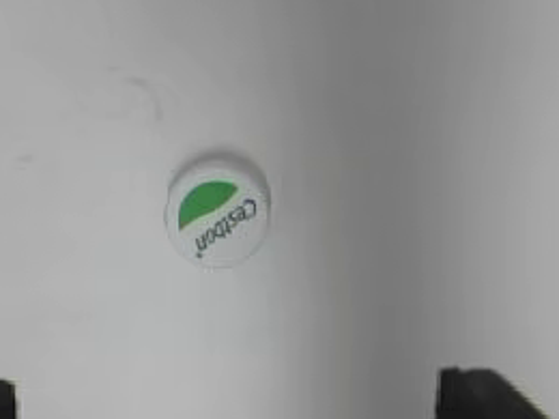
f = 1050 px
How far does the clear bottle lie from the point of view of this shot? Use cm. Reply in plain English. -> I can't answer that: there isn't a clear bottle in the photo.
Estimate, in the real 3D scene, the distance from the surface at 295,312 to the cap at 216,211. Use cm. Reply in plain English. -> It comes to 4 cm.
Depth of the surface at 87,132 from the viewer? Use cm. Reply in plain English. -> It's roughly 30 cm from the lens.
